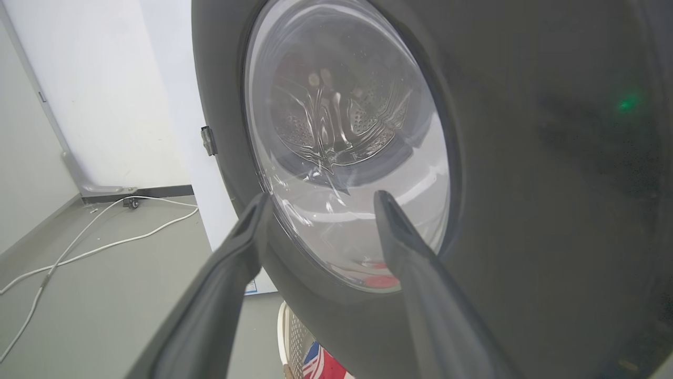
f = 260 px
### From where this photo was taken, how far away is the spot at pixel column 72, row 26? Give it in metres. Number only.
0.765

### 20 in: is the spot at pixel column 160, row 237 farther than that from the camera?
yes

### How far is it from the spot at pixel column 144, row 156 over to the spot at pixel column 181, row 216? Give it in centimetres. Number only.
28.6

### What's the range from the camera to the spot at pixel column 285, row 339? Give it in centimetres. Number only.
43.7

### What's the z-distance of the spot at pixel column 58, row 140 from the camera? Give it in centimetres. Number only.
92.6

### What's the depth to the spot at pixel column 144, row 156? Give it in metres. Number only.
1.022

